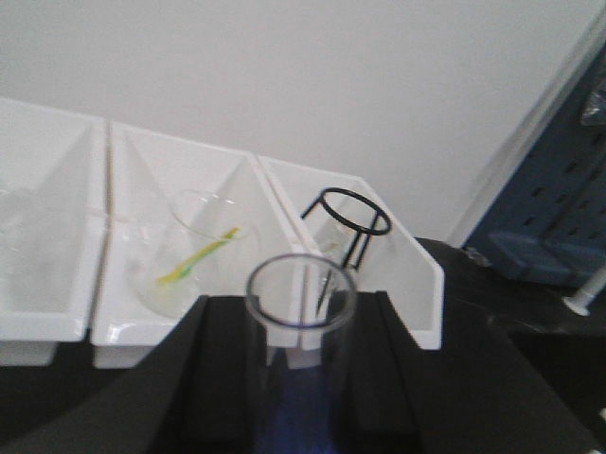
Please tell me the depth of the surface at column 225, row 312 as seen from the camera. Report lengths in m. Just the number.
0.103

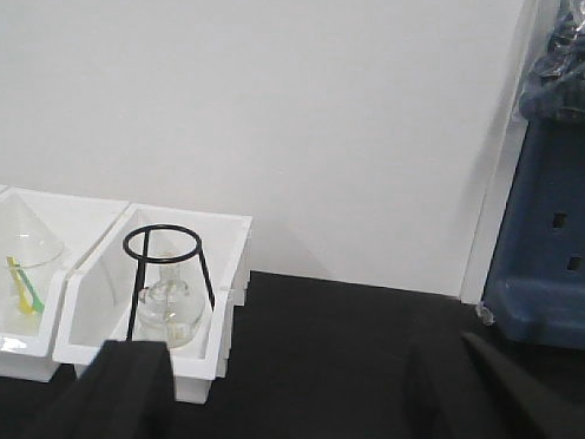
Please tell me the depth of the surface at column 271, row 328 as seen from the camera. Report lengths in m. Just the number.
0.705

